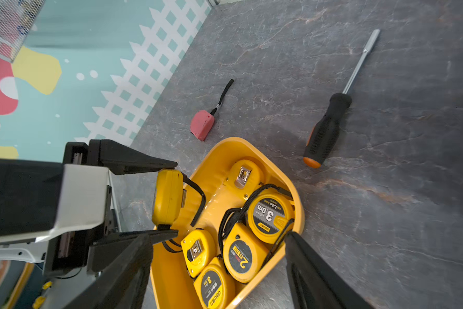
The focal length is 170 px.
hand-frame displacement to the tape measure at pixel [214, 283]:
left 0.5cm, down 17.5cm, forward 7.4cm
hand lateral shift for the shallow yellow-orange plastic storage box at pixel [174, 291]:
left 6.6cm
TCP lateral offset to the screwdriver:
right 13.3cm
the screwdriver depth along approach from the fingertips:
14.0cm
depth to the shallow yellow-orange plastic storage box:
26.6cm
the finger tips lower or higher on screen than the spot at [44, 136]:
lower
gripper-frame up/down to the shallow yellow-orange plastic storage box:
down 21.4cm
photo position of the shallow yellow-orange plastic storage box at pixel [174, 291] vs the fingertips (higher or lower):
lower
